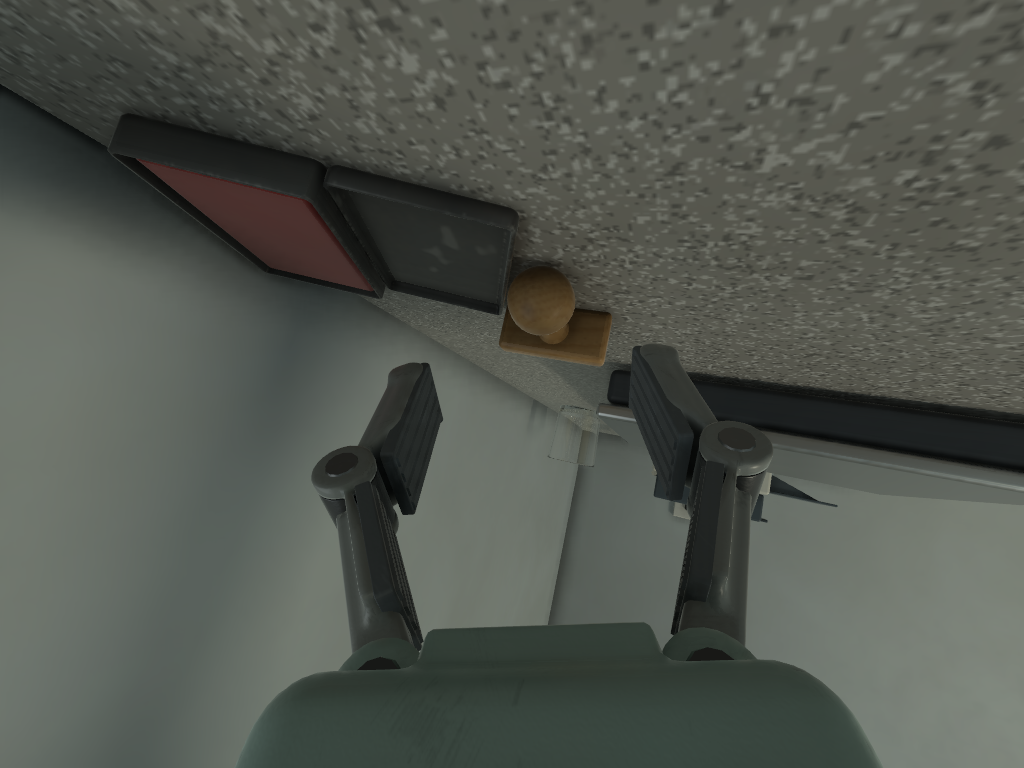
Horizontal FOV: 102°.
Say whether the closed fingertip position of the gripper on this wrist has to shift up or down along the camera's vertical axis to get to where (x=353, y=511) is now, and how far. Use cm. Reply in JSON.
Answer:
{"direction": "down", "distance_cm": 2.2}

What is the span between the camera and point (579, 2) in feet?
0.260

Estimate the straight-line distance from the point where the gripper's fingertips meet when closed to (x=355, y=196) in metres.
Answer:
0.108

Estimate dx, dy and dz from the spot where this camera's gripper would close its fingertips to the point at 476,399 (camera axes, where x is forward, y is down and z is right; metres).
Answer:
(0.396, 0.014, -0.052)

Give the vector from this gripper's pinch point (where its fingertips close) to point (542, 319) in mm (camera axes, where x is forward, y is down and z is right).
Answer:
(48, -34, 7)

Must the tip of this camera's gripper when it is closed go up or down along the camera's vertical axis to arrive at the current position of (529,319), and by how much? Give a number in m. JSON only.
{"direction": "up", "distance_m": 0.034}

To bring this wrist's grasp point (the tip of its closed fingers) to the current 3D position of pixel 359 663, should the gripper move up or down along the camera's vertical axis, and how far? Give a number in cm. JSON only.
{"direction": "down", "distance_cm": 3.7}

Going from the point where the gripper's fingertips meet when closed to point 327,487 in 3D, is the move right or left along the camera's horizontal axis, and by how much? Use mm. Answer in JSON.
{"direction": "left", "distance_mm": 49}

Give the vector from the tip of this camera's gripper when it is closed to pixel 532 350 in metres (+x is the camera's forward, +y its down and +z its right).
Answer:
(0.104, -0.025, 0.005)

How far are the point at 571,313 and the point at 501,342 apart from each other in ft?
0.205

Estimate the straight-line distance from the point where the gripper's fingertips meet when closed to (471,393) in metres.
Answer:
0.385

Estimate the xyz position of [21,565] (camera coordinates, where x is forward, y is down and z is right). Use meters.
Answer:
(0.173, 0.075, -0.203)

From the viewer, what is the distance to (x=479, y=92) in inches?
4.14

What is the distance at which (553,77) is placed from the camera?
0.096 metres

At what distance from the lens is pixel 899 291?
15.2cm

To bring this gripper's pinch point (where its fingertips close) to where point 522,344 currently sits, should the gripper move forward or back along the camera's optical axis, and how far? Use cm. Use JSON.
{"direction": "forward", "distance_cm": 10.5}

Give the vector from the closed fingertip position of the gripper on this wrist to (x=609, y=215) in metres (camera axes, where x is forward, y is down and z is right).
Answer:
(0.009, -0.064, 0.027)

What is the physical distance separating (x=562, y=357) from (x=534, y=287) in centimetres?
6.6

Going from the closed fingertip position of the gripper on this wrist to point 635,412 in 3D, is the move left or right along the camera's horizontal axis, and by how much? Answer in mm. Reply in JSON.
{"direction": "right", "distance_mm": 34}
